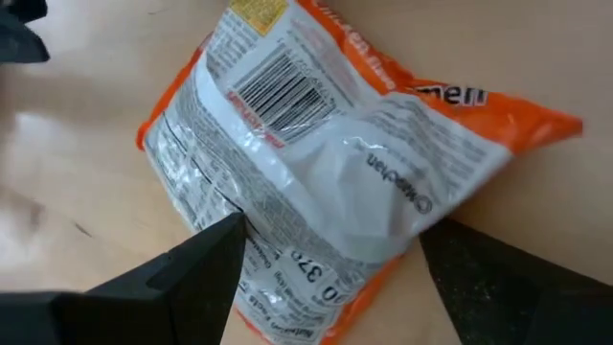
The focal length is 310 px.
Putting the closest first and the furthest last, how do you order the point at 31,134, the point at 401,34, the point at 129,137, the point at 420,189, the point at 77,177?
the point at 420,189, the point at 401,34, the point at 129,137, the point at 77,177, the point at 31,134

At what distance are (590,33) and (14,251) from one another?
1.597 ft

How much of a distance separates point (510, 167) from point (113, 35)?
0.920 ft

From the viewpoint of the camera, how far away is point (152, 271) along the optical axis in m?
0.063

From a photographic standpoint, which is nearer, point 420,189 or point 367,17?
point 420,189

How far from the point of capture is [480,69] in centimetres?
9.7

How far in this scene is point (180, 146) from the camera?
12.1 centimetres

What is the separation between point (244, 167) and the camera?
0.329ft

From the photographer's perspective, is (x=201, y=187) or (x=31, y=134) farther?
(x=31, y=134)

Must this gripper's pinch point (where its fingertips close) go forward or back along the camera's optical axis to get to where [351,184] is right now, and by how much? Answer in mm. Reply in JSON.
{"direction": "back", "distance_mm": 26}

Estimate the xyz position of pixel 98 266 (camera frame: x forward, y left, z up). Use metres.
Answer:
(0.230, 0.157, -0.070)

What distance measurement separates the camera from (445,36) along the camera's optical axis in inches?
4.09

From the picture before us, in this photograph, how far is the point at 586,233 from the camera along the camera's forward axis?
0.081 metres

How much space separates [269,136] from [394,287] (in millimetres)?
67

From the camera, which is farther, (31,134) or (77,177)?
(31,134)

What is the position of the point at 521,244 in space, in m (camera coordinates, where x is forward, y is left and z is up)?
(0.088, -0.061, -0.020)

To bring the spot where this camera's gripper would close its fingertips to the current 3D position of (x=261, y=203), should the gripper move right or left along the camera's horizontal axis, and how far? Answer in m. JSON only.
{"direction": "left", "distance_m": 0.025}

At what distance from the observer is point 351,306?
10.6cm

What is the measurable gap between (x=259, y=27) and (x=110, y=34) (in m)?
0.208

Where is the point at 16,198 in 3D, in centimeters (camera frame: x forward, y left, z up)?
(34.6, 32.7, -2.8)

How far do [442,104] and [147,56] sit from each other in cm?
20.4

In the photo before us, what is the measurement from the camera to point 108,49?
245 millimetres

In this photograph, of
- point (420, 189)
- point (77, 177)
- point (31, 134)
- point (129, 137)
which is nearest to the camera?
point (420, 189)

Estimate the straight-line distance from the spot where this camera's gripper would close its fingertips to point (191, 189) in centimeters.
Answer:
5.7

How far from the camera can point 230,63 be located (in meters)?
0.106

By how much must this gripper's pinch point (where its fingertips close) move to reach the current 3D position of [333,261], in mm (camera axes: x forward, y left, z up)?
(-22, 3, -6)

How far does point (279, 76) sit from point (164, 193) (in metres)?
0.125
